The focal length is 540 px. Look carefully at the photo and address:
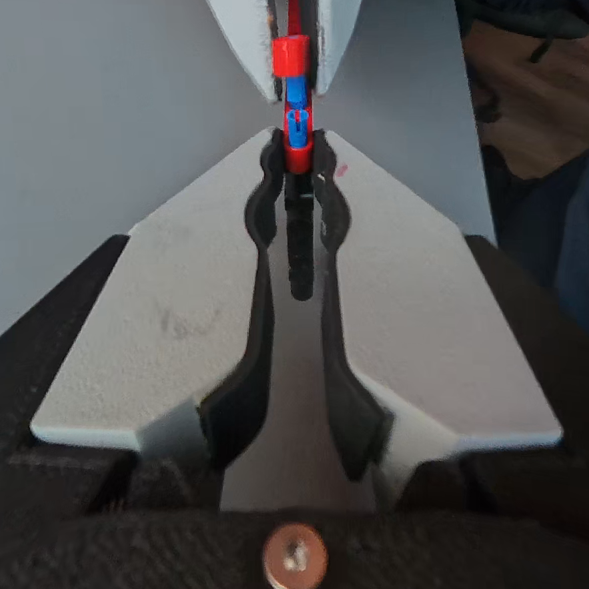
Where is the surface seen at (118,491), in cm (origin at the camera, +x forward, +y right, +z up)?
(6.7, -2.0, -2.1)

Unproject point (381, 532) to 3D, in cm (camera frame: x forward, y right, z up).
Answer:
(5.8, 0.8, -2.1)

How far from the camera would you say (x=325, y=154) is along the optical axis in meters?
0.116

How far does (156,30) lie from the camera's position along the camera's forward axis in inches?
8.52

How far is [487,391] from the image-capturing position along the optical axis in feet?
0.240

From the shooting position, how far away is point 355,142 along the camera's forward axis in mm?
241

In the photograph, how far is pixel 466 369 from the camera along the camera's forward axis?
7.5 cm

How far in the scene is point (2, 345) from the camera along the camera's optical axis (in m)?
0.079

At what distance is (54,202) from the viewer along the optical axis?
0.171m

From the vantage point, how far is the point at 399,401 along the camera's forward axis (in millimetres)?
72

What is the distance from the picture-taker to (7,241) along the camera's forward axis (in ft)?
0.528
